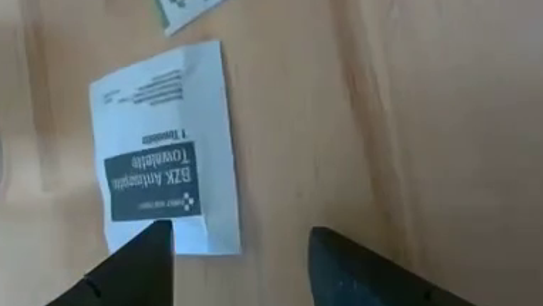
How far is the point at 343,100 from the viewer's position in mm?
111

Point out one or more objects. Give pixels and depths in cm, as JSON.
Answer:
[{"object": "square white packet", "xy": [165, 168], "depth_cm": 13.5}]

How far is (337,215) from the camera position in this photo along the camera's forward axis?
112 mm

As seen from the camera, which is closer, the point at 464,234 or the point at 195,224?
the point at 464,234

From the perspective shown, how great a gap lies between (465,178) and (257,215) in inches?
1.93

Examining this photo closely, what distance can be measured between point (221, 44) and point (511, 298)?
8.9 cm

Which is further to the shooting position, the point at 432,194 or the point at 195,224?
the point at 195,224

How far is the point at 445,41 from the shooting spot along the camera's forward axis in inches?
4.00

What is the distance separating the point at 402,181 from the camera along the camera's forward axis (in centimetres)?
10.5

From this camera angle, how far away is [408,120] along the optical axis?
0.344 ft

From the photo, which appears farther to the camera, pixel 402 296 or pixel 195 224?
pixel 195 224

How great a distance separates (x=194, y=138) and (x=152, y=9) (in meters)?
0.04

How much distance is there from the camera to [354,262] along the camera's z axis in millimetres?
87

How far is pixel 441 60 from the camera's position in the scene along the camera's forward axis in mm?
102

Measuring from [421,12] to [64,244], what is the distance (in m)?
0.13

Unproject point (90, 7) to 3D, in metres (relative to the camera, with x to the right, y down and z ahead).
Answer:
(-0.061, -0.049, 0.149)

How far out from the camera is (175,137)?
0.13m

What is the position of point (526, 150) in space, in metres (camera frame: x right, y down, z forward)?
(0.048, 0.000, 0.096)
